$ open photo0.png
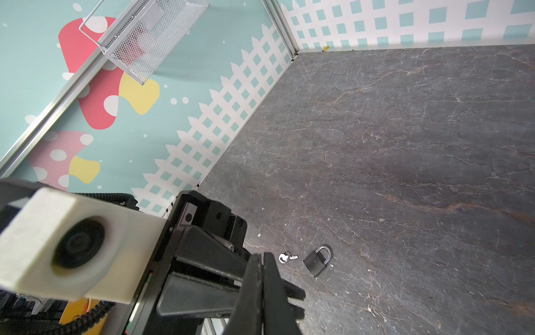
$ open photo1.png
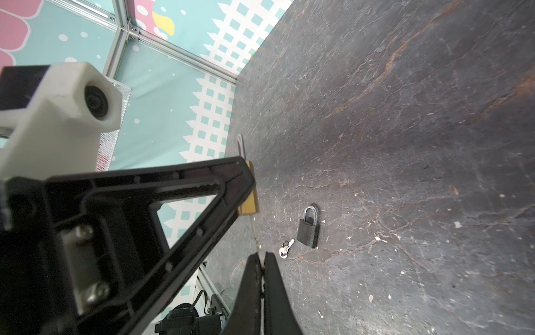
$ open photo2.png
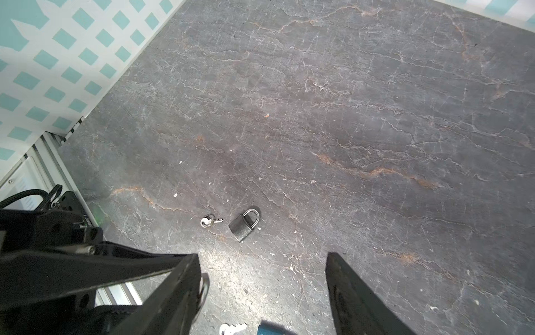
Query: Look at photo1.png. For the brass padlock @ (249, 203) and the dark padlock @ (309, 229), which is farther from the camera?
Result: The dark padlock.
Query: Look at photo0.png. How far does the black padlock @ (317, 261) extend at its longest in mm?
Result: Approx. 52 mm.
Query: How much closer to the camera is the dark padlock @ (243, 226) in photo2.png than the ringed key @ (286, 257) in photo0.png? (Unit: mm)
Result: 76 mm.
